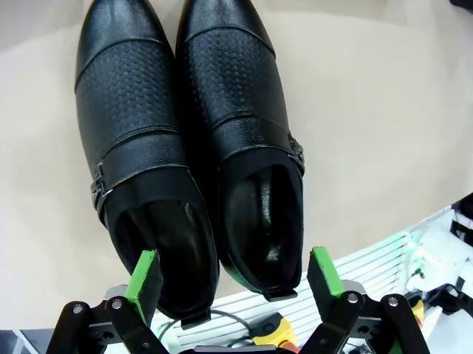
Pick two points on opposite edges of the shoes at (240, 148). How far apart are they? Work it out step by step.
Real span ≈ 5.7 cm
Endpoints: (209, 155), (292, 137)
Apparent span = √((292 − 209)² + (155 − 137)²) = 85 px
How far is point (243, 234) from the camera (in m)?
0.184
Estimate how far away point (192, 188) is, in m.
0.149
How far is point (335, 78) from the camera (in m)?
0.259
